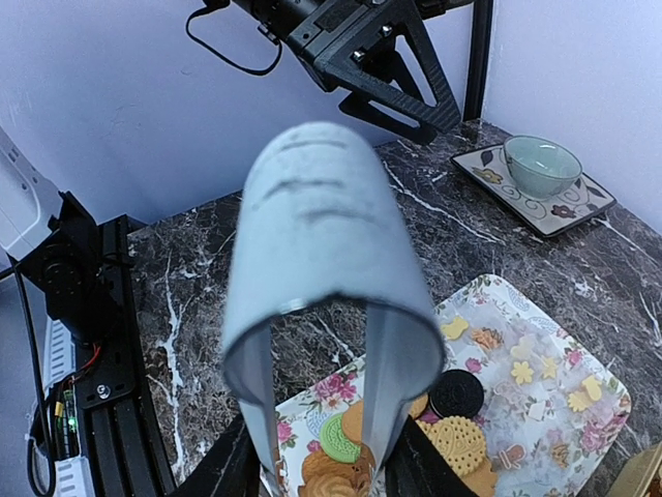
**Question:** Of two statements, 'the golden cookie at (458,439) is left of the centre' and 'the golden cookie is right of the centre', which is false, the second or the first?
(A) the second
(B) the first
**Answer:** (B)

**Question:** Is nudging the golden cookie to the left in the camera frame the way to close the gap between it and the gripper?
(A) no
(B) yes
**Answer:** (B)

